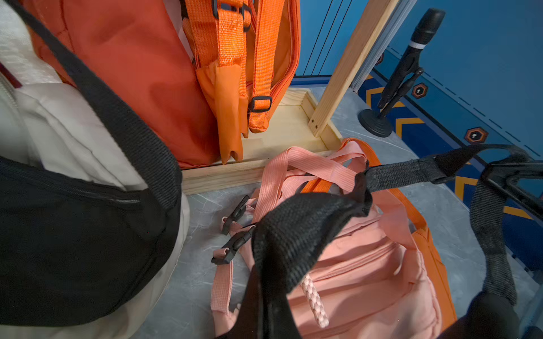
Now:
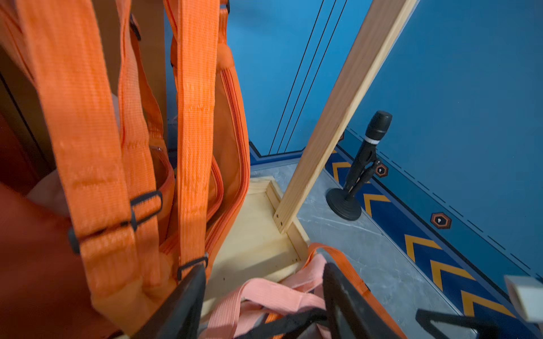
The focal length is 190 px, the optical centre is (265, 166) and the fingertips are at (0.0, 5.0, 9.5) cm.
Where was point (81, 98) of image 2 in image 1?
out of view
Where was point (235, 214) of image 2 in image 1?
[285, 85]
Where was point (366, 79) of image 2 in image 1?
out of view
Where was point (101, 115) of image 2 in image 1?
out of view
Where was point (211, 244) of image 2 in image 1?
[271, 98]
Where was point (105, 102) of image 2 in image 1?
out of view
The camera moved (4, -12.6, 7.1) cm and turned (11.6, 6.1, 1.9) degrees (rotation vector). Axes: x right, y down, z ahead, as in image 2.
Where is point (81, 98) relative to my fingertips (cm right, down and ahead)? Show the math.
Same point in image 1: out of view, so can't triangulate
Depth by eye ≈ 9.0 cm
Right of the camera ≈ -8.8 cm
Down from the camera ≈ -3.0 cm
Offset = (right, down, depth) − fingertips = (-8.8, -3.0, 9.0) − (0.0, 5.0, 9.5) = (-8.8, -8.0, -0.5) cm
Between the fingers? no
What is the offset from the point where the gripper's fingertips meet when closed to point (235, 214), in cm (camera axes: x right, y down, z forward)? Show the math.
Same point in image 1: (285, 85)
Lens distortion: small, but non-square pixels can throw off triangulation
Depth by eye ≈ 27.2 cm
Right of the camera ≈ -4.4 cm
Down from the camera ≈ 6.4 cm
Offset = (right, down, depth) − fingertips = (-4.4, 6.4, 27.2) − (0.0, 5.0, 9.5) = (-4.4, 1.4, 17.7) cm
Between the fingers? no
